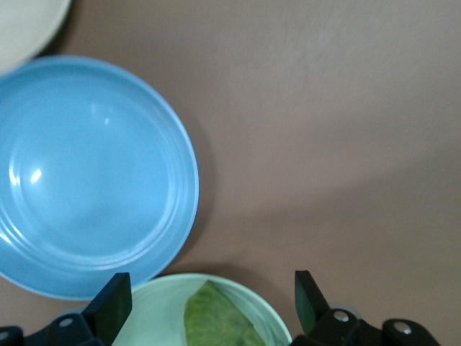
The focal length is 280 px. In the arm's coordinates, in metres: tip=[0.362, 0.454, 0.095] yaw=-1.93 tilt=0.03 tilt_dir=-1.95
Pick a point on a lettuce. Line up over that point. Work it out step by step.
Lettuce: at (216, 321)
Spot straight below the gripper: (216, 227)
Offset right in the image ≈ -0.001 m
Offset up in the image ≈ -0.084 m
Image right, in the arm's axes = (cos(yaw), sin(yaw)) = (cos(-1.93), sin(-1.93)) = (-0.352, -0.936)
Image up, in the arm's axes = (-sin(yaw), cos(yaw)) = (0.936, -0.352)
Move = offset right × image right + offset up × image up = -0.001 × (-0.352, -0.936) + (-0.084) × (0.936, -0.352) = (-0.078, 0.031) m
Target = tip + move = (0.362, 0.454) + (-0.078, 0.031) = (0.284, 0.485) m
Distance to move = √((-0.078)² + 0.031²) = 0.084 m
Already lined up (within 0.02 m)? 0.084 ≥ 0.02, so no
